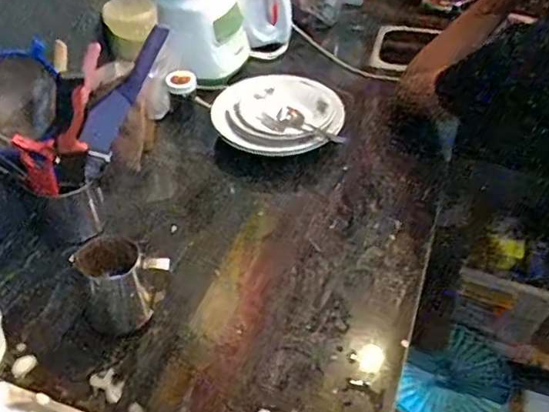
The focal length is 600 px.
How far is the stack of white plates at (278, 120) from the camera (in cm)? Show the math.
Edges: (210, 115), (345, 115)
Physical size ≈ 23.4 cm
Apparent size = 345 - 210 = 135 px
Distance = focal length * physical size / apparent size = 600 * 23.4 / 135 = 104.0 cm
